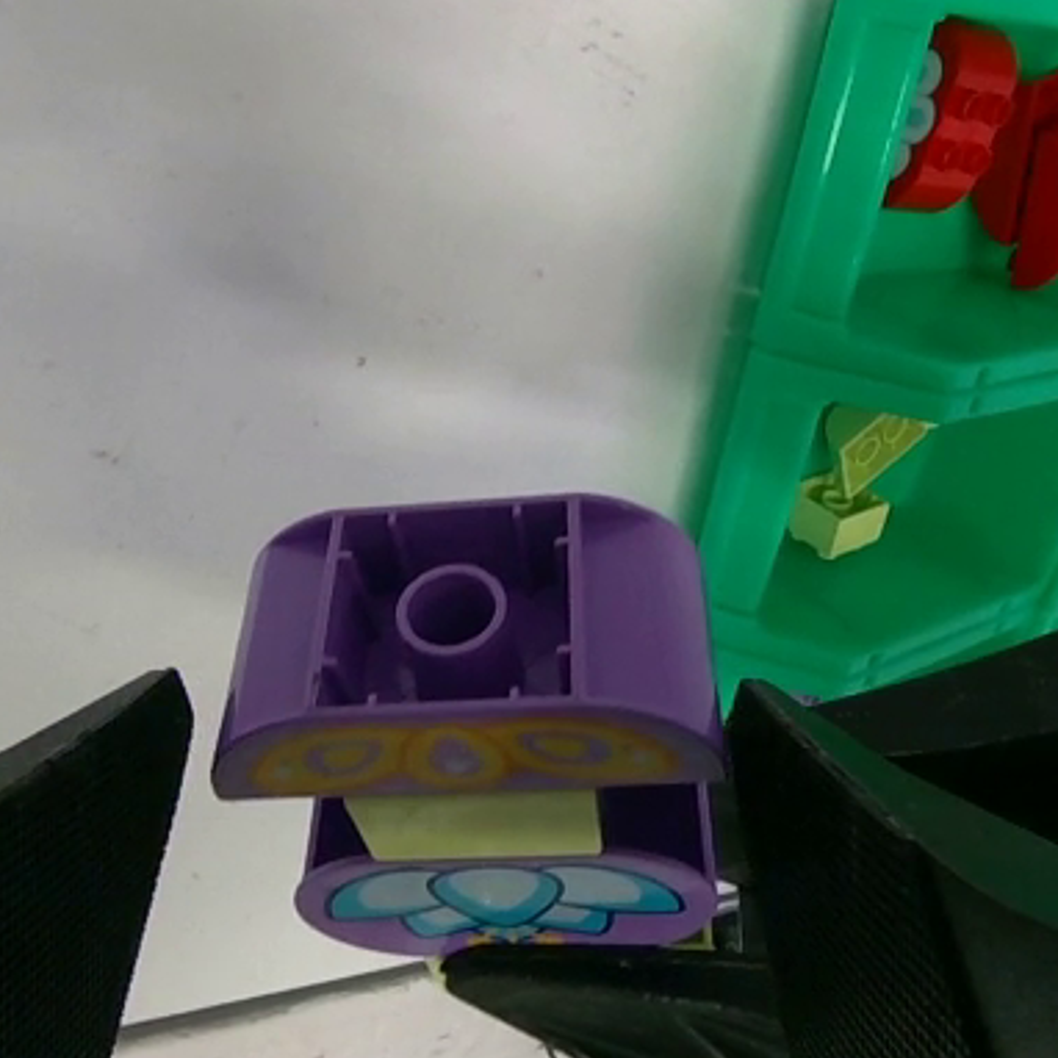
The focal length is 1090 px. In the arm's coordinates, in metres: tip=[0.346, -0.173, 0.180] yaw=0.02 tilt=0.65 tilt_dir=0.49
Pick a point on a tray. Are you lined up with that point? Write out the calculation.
Tray: at (918, 330)
Spot straight below the gripper: (95, 302)
Offset right in the image ≈ 0.261 m
Offset up in the image ≈ -0.048 m
Image right, in the arm's axes = (cos(yaw), sin(yaw)) = (cos(0.02), sin(0.02)) = (1.000, 0.020)
Image up, in the arm's axes = (-sin(yaw), cos(yaw)) = (-0.020, 1.000)
Move = offset right × image right + offset up × image up = 0.261 × (1.000, 0.020) + (-0.048) × (-0.020, 1.000) = (0.262, -0.043) m
Target = tip + move = (0.346, -0.173) + (0.262, -0.043) = (0.608, -0.216) m
Length of the move = √(0.262² + (-0.043)²) = 0.266 m
Lined up (within 0.02 m)? 0.266 ≥ 0.02, so no
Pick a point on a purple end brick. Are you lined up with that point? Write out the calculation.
Purple end brick: at (447, 613)
Spot straight below the gripper: (95, 302)
Offset right in the image ≈ -0.006 m (as if seen from straight overhead; perspective puts the point's pixel right of the landing spot)
Offset up in the image ≈ 0.020 m (as if seen from straight overhead; perspective puts the point's pixel below the landing spot)
Image right, in the arm's axes = (cos(yaw), sin(yaw)) = (cos(0.02), sin(0.02)) = (1.000, 0.020)
Image up, in the arm's axes = (-sin(yaw), cos(yaw)) = (-0.020, 1.000)
Move = offset right × image right + offset up × image up = -0.006 × (1.000, 0.020) + 0.020 × (-0.020, 1.000) = (-0.006, 0.020) m
Target = tip + move = (0.346, -0.173) + (-0.006, 0.020) = (0.340, -0.153) m
Length of the move = √((-0.006)² + 0.020²) = 0.021 m
Lined up (within 0.02 m)? 0.021 ≥ 0.02, so no
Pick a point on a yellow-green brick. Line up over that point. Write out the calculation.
Yellow-green brick: at (848, 510)
Spot straight below the gripper: (95, 302)
Offset right in the image ≈ 0.278 m
Offset up in the image ≈ -0.141 m
Image right, in the arm's axes = (cos(yaw), sin(yaw)) = (cos(0.02), sin(0.02)) = (1.000, 0.020)
Image up, in the arm's axes = (-sin(yaw), cos(yaw)) = (-0.020, 1.000)
Move = offset right × image right + offset up × image up = 0.278 × (1.000, 0.020) + (-0.141) × (-0.020, 1.000) = (0.281, -0.135) m
Target = tip + move = (0.346, -0.173) + (0.281, -0.135) = (0.627, -0.308) m
Length of the move = √(0.281² + (-0.135)²) = 0.312 m
Lined up already (within 0.02 m)? 0.312 ≥ 0.02, so no
